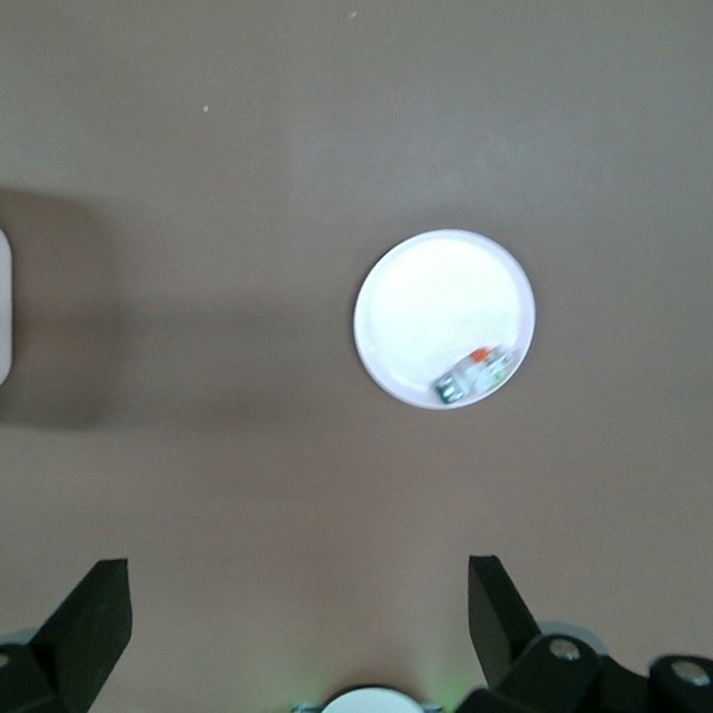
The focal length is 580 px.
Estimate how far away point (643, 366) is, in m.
0.614
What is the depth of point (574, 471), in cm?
64.1
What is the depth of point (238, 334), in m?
0.616
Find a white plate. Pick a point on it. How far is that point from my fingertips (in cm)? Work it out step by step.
Where the fingertips would meet: at (299, 568), depth: about 16.4 cm
White plate: at (447, 296), depth: about 59.8 cm
Forward = object depth - fingertip depth = 59.8 - 16.4 = 43.4 cm
Right of the fingertips: about 12.5 cm
Down from the fingertips: about -12.5 cm
Total distance = sqrt(forward^2 + right^2 + down^2) = sqrt(43.4^2 + 12.5^2 + (-12.5)^2) = 46.9 cm
